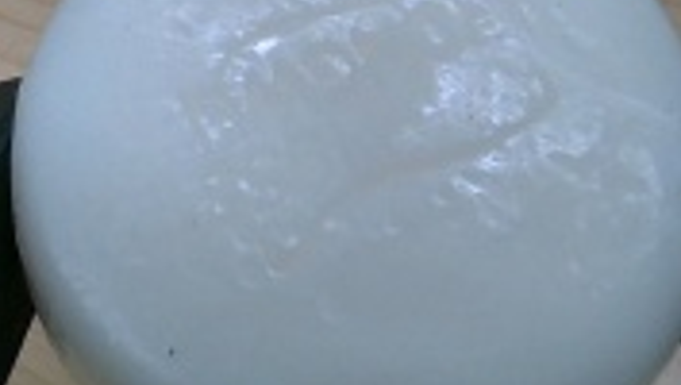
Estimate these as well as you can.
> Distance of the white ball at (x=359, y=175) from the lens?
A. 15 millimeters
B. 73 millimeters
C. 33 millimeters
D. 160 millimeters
B
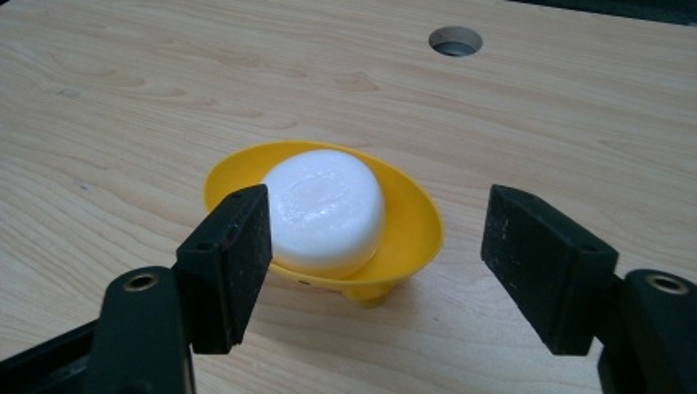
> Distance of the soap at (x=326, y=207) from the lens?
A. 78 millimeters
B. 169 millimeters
B
